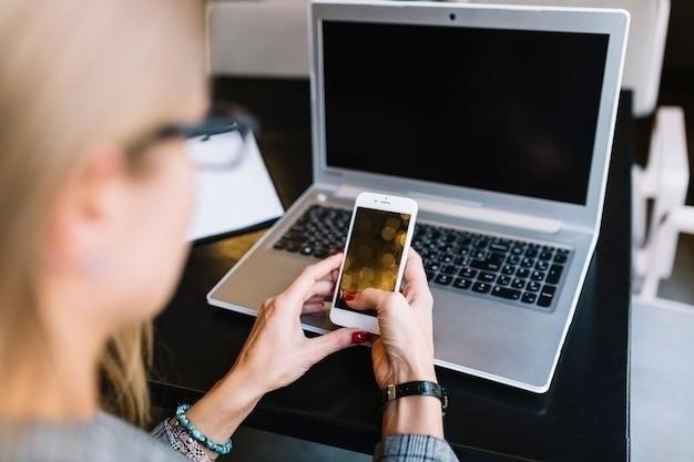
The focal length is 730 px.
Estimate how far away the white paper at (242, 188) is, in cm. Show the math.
Opposite edges: (189, 237), (280, 201)
True span: about 14.2 cm
Apparent span = sqrt((280 - 189)^2 + (237 - 201)^2) = 98 px
Depth = focal length * true span / apparent span = 730 * 14.2 / 98 = 105.8 cm
